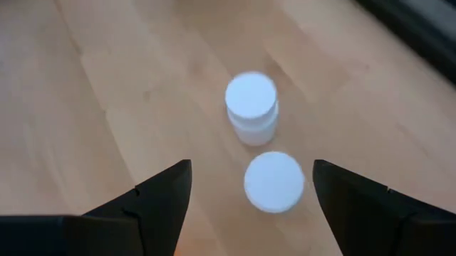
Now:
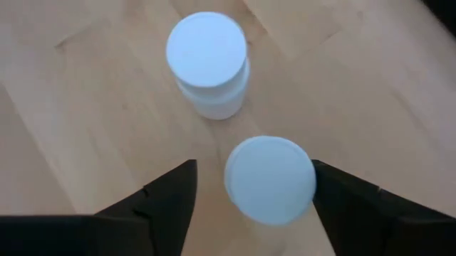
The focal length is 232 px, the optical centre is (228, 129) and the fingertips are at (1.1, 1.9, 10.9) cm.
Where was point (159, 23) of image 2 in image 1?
[214, 79]
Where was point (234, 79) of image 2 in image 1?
[267, 113]
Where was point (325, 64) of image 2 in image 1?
[340, 105]
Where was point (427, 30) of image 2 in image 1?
[425, 78]
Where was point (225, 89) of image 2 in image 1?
[262, 120]
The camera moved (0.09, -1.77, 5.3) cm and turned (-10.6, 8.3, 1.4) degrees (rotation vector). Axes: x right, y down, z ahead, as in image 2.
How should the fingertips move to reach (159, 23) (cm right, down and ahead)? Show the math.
In image 1: (214, 79)
Lens distortion: small
With the camera's turn undone = (214, 79) rotated by (10.6, -8.3, -1.4) degrees = (176, 31)
Parallax in x = 176 - 159 = 17 px
Pixels from centre = 176 - 228 = -52 px
Depth = (focal length * move right - pixels from centre * move ahead) / parallax = (232 * 0.09 - (-52) * 5.3) / 17 = (20.88 - (-275.6)) / 17 = 296.48 / 17 = 17.4 cm
Right of the camera = (x - centre x) * depth / focal length = (159 - 228) * 17.4 / 232 = -5.2 cm
Down from the camera = (y - centre y) * depth / focal length = (23 - 129) * 17.4 / 232 = -7.9 cm
Offset = (right, down, depth) - fingertips = (-5.2, -7.9, 17.4) - (1.1, 1.9, 10.9) = (-6.3, -9.8, 6.5) cm
Is that point where the fingertips would close? no
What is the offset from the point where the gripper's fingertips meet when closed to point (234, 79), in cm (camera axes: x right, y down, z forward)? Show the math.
In image 1: (267, 113)
Lens distortion: small
With the camera's turn undone = (267, 113) rotated by (10.6, -8.3, -1.4) degrees = (233, 69)
Parallax in y = 69 - 79 = -10 px
Pixels from centre = 69 - 129 = -60 px
Depth = (focal length * move down - pixels from centre * move ahead) / parallax = (232 * (-1.77) - (-60) * 5.3) / (-10) = (-410.64 - (-318)) / (-10) = -92.64 / (-10) = 9.3 cm
Right of the camera = (x - centre x) * depth / focal length = (234 - 228) * 9.3 / 232 = 0.2 cm
Down from the camera = (y - centre y) * depth / focal length = (79 - 129) * 9.3 / 232 = -2.0 cm
Offset = (right, down, depth) - fingertips = (0.2, -2.0, 9.3) - (1.1, 1.9, 10.9) = (-0.9, -3.9, -1.6) cm
Is that point where the fingertips would close? no
